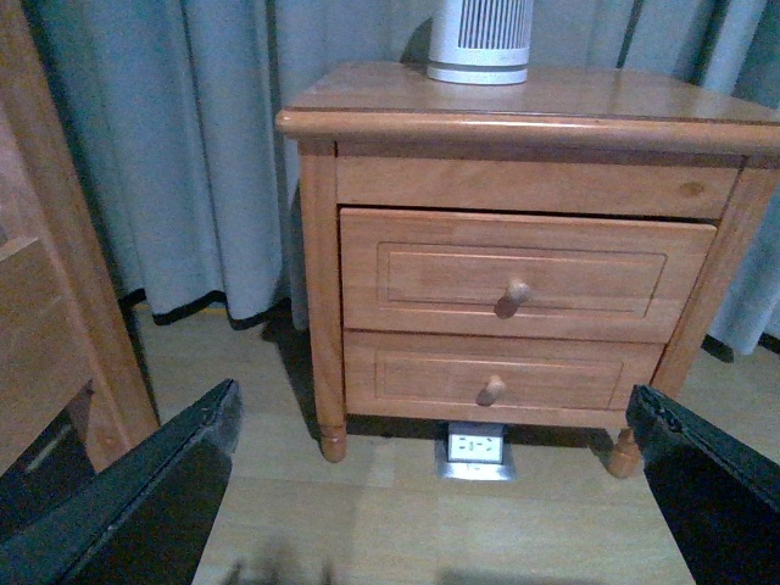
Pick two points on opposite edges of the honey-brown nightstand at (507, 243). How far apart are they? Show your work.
True size ~ 41.8 cm
Edges: (306, 267), (761, 213)
Size in pixels = sqrt((761 - 306)**2 + (267 - 213)**2) = 458 px
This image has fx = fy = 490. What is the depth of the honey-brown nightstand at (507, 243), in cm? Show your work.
Depth = focal length * true size / size in pixels = 490 * 41.8 / 458 = 44.7 cm
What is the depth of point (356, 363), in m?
0.57
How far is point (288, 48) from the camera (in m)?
0.66
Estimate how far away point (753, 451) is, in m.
0.08
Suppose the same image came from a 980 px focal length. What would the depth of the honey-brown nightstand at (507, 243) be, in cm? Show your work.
Depth = focal length * true size / size in pixels = 980 * 41.8 / 458 = 89.4 cm
